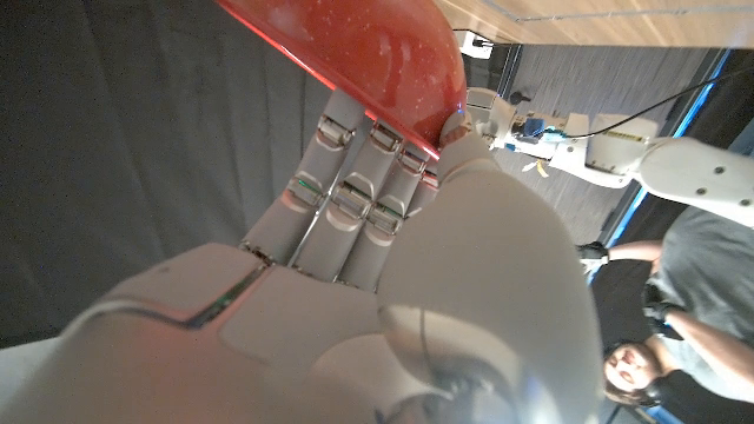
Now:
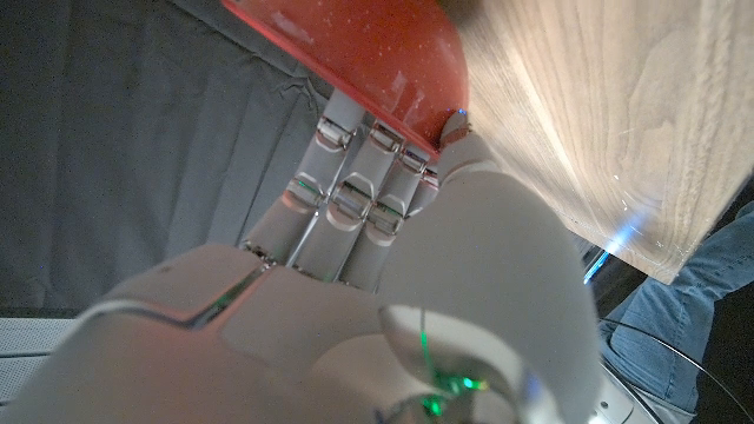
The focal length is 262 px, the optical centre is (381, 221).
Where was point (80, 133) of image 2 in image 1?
[142, 137]
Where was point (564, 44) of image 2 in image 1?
out of view
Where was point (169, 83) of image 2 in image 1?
[190, 57]
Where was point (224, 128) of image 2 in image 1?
[252, 88]
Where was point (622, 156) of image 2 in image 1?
out of view
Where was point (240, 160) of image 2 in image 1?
[277, 117]
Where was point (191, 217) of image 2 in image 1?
[255, 189]
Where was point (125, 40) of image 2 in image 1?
[139, 26]
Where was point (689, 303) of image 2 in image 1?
out of view
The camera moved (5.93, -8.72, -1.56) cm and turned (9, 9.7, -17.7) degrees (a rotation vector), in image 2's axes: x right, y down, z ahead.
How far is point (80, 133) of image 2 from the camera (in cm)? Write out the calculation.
Same point in image 1: (142, 137)
Lens distortion: small
Without the rotation = (142, 137) rotated by (-9, -9.7, 17.7) degrees = (104, 87)
Disparity in y = 87 − 133 = -46 px
Pixels from centre = 87 − 221 = -134 px
Depth = (focal length × move down − pixels from centre × move ahead) / disparity = (262 × (-8.72) − (-134) × (-1.56)) / (-46) = (-2284.64 − 209.04) / (-46) = -2493.68 / (-46) = 54.2 cm
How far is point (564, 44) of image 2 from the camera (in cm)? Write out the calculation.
Same point in image 1: out of view, so can't triangulate
Estimated depth ≈ 12.9 cm
